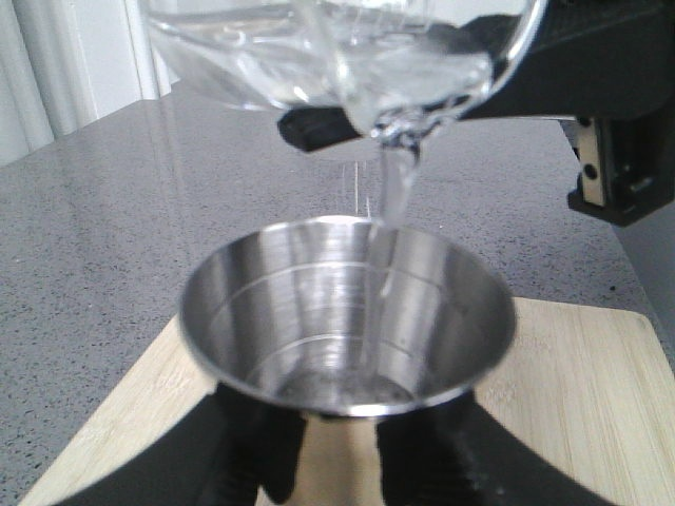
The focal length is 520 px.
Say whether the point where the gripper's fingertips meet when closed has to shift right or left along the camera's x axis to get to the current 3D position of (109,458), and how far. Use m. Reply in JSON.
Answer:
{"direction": "left", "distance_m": 0.100}

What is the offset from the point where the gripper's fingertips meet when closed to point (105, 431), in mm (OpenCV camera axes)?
(-107, 60, 128)

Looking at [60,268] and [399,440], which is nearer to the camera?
[399,440]

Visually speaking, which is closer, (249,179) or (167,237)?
(167,237)

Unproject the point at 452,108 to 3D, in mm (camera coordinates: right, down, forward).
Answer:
(17, -19, 78)

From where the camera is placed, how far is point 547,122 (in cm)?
71.6

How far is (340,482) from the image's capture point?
6.7 cm

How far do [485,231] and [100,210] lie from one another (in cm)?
35.1

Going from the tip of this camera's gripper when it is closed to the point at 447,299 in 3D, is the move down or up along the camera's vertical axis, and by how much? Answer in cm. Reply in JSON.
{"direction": "up", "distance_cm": 2.1}

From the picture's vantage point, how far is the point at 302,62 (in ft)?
0.254

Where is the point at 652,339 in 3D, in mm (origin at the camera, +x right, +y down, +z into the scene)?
(177, 61, 297)

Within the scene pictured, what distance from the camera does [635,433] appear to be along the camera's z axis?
0.789 feet

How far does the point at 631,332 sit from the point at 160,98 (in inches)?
29.41

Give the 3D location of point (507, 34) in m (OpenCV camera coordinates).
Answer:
(0.032, -0.037, 0.099)

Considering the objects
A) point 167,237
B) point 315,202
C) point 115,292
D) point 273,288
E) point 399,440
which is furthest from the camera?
point 315,202

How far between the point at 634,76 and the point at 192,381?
0.790ft

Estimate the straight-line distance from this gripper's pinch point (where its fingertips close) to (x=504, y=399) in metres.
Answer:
0.172

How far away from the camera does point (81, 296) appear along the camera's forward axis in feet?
1.209

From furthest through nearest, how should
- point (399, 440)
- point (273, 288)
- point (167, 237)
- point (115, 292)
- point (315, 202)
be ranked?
1. point (315, 202)
2. point (167, 237)
3. point (115, 292)
4. point (273, 288)
5. point (399, 440)

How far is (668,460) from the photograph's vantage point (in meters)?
0.228

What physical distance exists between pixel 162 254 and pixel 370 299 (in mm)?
355

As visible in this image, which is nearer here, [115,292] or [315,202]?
[115,292]

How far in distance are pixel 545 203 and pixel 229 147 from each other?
368 mm

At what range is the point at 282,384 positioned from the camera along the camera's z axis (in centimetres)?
9.8

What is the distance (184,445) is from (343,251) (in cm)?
4.0

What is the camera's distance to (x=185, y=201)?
50.3 cm

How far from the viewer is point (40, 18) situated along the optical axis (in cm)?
63.3
